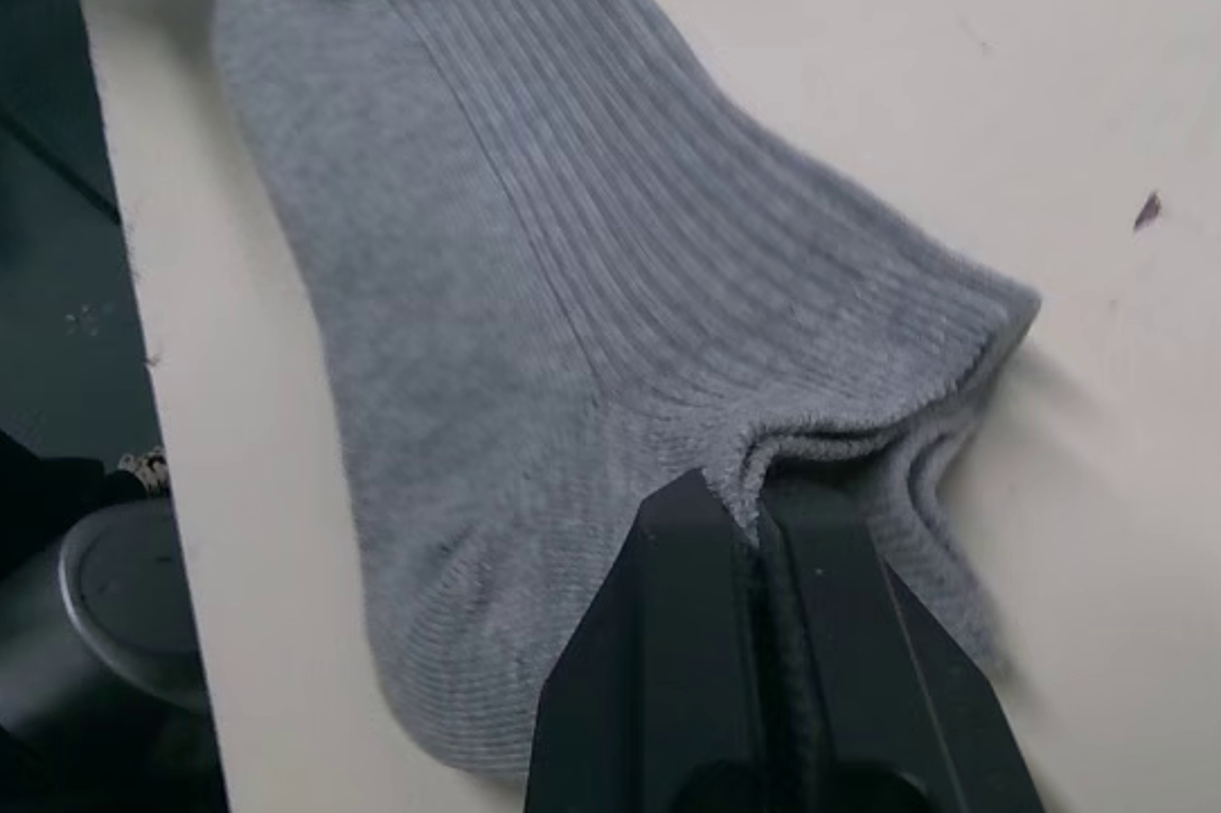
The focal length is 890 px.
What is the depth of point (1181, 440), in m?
0.114
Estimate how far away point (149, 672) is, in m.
0.283
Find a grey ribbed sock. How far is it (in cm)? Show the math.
Position in the image: (591, 289)
Edges: (328, 363), (895, 215)
Size in the image = sqrt((895 - 328)^2 + (363 - 215)^2) = 586 px
True size ≈ 9.4 cm
Distance = focal length * true size / size in the image = 890 * 9.4 / 586 = 14.3 cm
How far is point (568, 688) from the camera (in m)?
0.065
